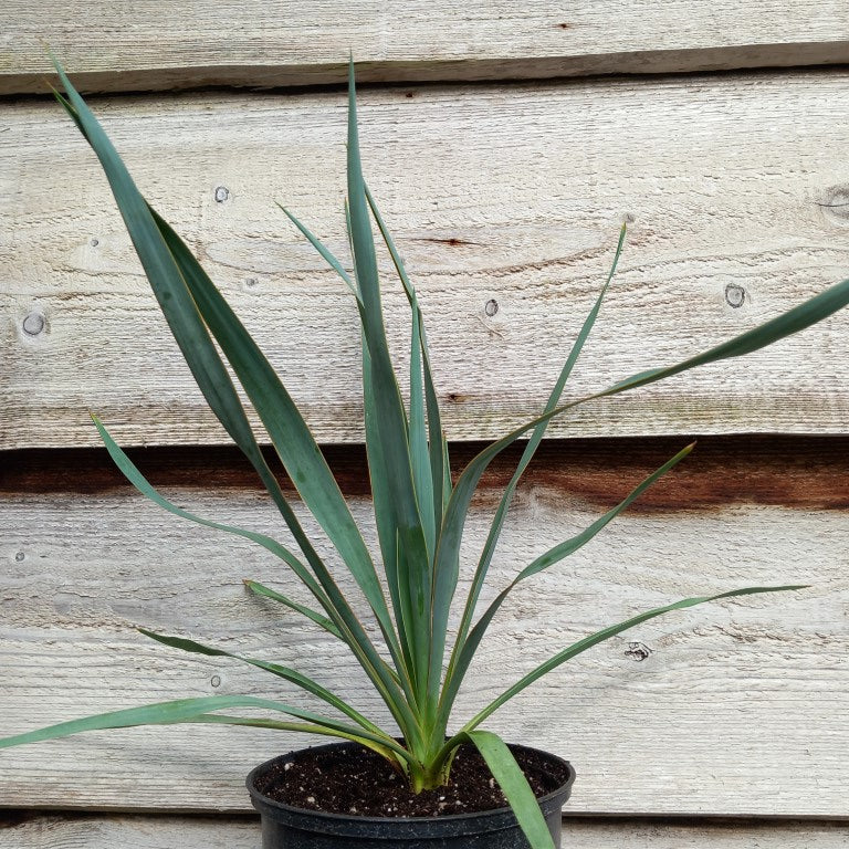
Seen from the camera, the black plastic pot lies at a depth of 0.728m.
From the pot rim seen at (400, 820) to the surface at (258, 211) it is 0.487m.
Comparing the surface at (332, 148) and the green leaf seen at (259, 386), the smaller distance from the camera belongs to the green leaf seen at (259, 386).
In this image, the depth of the pot rim is roughly 0.728m.
The estimated distance from the black plastic pot seen at (400, 827) to the green leaf seen at (259, 386) is 0.265m.
In the real scene, the surface at (332, 148) and the surface at (611, 454) are separated by 0.323m, point to point.
From where the picture was taken, the surface at (258, 211) is about 0.991m away.
